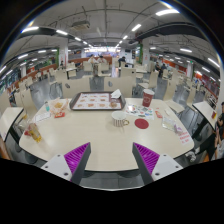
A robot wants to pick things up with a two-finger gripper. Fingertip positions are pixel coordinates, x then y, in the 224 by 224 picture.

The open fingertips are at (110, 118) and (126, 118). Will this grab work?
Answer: Yes

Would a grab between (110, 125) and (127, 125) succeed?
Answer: No

